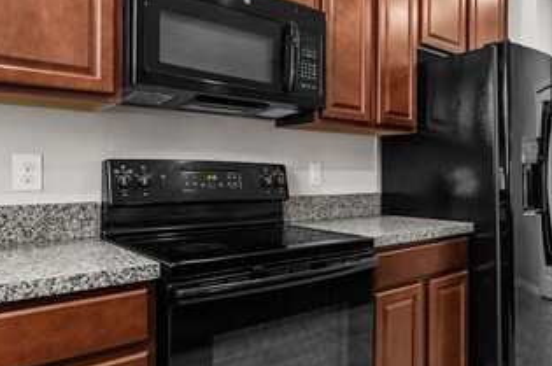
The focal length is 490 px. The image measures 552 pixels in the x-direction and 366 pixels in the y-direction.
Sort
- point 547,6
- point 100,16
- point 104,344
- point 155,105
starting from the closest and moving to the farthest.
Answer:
point 104,344 < point 100,16 < point 155,105 < point 547,6

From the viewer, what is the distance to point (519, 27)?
3025mm

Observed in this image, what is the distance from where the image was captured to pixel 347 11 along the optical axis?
220cm

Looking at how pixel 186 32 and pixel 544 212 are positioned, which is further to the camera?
pixel 544 212

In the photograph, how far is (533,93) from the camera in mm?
2223

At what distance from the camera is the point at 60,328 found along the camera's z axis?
4.10ft

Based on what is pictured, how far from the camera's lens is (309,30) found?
194 cm

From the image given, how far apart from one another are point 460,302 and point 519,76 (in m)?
1.12

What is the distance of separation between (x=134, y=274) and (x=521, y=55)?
1921mm

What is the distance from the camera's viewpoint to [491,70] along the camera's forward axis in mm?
2140

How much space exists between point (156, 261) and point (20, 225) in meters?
0.64

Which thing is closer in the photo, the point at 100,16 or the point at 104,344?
the point at 104,344

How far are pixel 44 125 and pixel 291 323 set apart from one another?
1092mm

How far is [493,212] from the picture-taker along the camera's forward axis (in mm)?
2149

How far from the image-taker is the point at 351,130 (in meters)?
2.43

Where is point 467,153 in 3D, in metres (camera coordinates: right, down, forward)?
(0.94, -0.15, 2.27)

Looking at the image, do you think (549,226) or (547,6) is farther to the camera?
(547,6)

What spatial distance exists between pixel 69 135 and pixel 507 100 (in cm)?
181

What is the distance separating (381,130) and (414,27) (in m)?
0.58

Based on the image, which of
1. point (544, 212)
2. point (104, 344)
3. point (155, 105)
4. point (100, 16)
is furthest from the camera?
point (544, 212)

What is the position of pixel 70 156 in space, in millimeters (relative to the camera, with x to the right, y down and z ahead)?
(-706, -97, 1883)

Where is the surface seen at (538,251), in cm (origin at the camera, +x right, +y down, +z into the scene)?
(132, 34, 227)

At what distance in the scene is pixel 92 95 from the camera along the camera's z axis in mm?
1632
